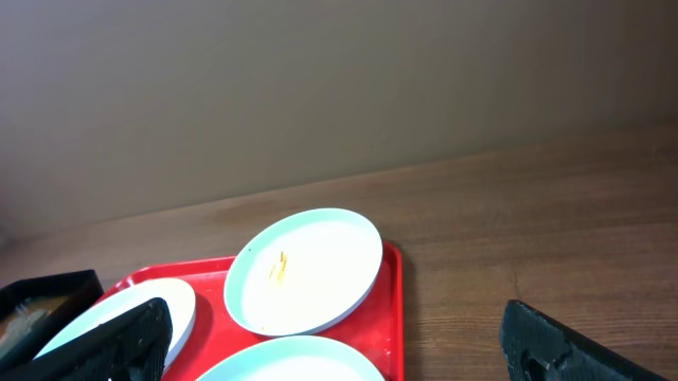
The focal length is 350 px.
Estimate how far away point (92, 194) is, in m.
0.745
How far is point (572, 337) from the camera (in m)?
0.070
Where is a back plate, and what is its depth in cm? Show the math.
Position in the image: (305, 269)
Edge pixels: (228, 311), (379, 236)
Size in the image = √((379 - 228)² + (311 - 236)²) = 169 px
Actual size ≈ 17.9 cm
Depth = focal length × actual size / size in the image = 350 × 17.9 / 169 = 37.1 cm
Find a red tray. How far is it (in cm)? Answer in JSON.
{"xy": [390, 307], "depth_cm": 32.8}
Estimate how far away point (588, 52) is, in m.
0.503
